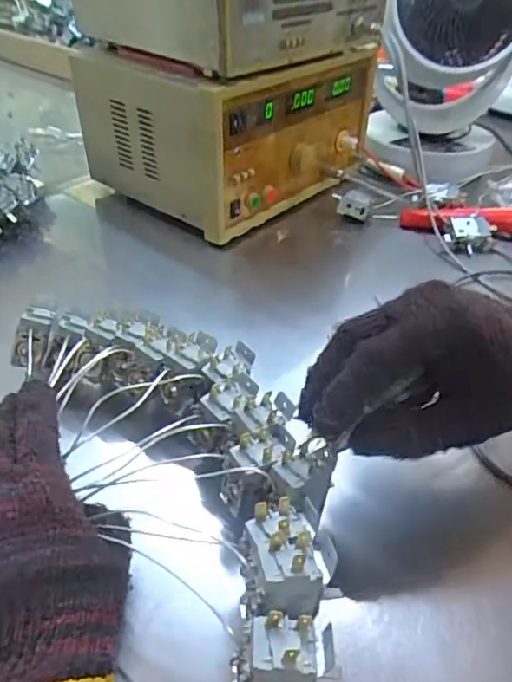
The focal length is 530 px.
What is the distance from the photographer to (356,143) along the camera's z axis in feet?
2.472

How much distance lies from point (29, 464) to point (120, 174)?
47.9 centimetres

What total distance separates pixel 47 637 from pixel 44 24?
1.435m

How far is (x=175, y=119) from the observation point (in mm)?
536

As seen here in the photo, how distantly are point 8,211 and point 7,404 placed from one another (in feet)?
1.214

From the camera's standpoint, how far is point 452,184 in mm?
715

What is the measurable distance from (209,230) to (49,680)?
1.585 feet

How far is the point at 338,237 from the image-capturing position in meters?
0.690

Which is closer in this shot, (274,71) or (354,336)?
(354,336)

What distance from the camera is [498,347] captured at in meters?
0.277

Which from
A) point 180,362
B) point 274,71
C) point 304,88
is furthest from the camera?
point 304,88

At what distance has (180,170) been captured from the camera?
593mm

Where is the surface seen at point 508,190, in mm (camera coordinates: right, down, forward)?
(339, -203, 710)

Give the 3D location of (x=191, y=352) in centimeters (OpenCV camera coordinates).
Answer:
(-4.6, 0.8, 38.3)

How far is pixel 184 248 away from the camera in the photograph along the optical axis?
61.7 centimetres

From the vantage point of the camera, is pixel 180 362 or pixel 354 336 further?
pixel 180 362

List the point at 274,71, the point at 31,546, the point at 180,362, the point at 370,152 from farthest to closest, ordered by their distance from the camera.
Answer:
the point at 370,152 > the point at 274,71 > the point at 180,362 > the point at 31,546

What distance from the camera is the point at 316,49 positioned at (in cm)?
60.3

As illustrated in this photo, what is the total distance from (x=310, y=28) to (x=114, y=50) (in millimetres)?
227

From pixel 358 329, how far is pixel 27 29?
4.519 feet

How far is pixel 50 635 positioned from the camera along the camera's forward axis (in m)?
0.250

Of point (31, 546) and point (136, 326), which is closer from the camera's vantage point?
point (31, 546)

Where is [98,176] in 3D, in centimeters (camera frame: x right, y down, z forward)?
(-20.8, -21.8, 70.3)
